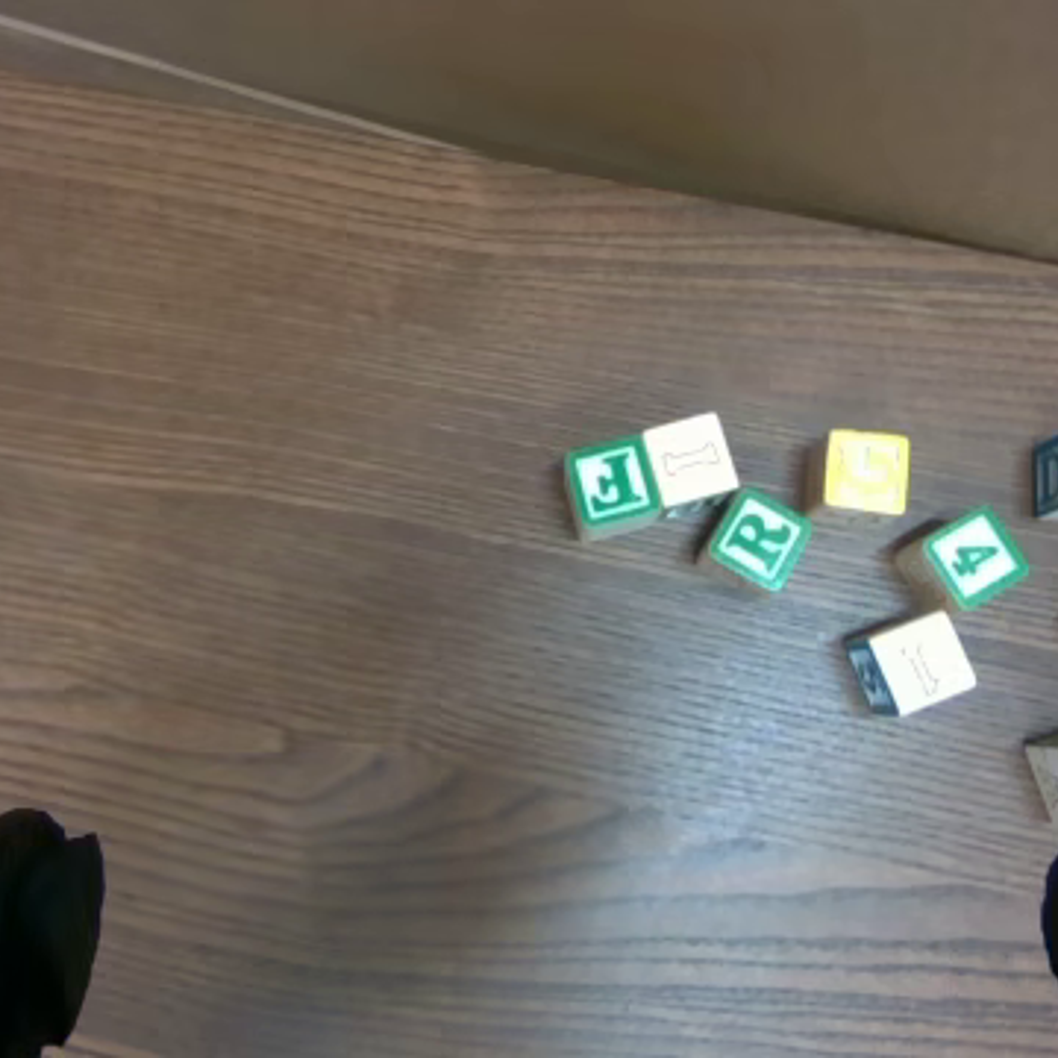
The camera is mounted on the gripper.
The real width of the yellow cube at column 859, row 465 is roughly 3.5 cm.
From the lens, the yellow cube at column 859, row 465 is about 35.6 cm away.
